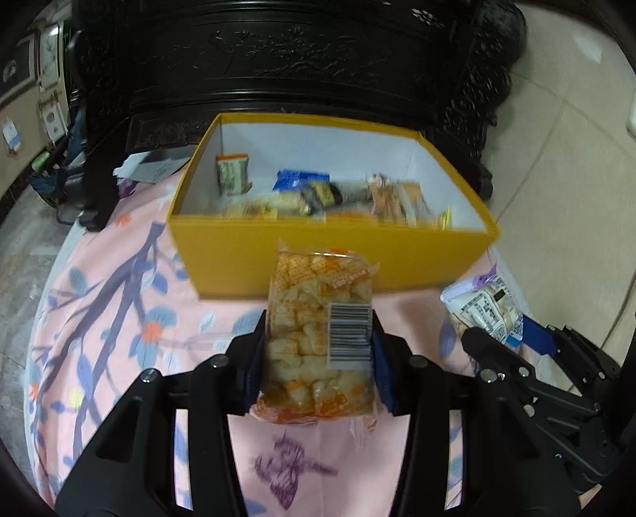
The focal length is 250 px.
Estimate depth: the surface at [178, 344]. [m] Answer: The camera is 0.203 m from the surface at [178, 344].
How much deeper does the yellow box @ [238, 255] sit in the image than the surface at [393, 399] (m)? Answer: Roughly 0.116 m farther from the camera.
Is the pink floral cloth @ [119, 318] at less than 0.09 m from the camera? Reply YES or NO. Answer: NO
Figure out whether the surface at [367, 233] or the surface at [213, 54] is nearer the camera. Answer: The surface at [367, 233] is closer to the camera.
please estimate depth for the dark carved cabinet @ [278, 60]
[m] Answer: About 0.304 m.
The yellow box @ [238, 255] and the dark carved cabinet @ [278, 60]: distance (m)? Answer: Around 0.339 m.
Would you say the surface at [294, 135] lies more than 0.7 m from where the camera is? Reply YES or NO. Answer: NO
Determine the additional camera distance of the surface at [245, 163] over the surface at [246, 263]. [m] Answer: Roughly 0.151 m farther from the camera.
